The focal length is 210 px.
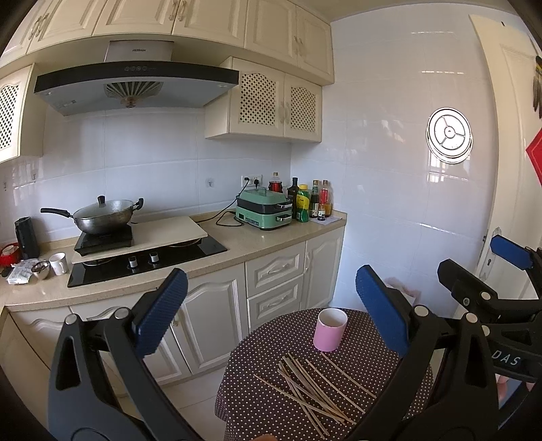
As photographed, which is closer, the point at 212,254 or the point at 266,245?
the point at 212,254

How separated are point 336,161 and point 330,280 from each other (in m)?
0.861

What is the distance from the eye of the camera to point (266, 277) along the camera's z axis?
39.98 inches

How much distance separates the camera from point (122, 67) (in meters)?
0.455

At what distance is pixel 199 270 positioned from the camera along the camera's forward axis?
759mm

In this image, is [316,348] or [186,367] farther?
[186,367]

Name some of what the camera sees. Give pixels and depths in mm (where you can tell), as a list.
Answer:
- brown polka-dot cloth (257, 403)
- hob (146, 261): 738 mm
- wok (101, 217): 627 mm
- empty pink cup (329, 329): 450 mm
- green appliance (264, 211): 1130 mm

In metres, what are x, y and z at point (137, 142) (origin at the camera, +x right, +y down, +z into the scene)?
(-0.760, -0.381, 0.958)

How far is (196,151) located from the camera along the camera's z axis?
1.207m

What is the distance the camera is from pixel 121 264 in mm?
695

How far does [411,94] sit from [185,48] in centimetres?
122.7

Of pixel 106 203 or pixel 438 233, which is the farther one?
pixel 438 233

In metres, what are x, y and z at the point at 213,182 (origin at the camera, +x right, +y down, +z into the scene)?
(-0.385, -0.181, 1.326)

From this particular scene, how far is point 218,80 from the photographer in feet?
2.319

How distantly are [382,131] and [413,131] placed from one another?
0.649 ft

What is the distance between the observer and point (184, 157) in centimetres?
116.5

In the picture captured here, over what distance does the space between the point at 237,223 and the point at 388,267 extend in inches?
39.67

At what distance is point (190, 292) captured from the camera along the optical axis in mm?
756
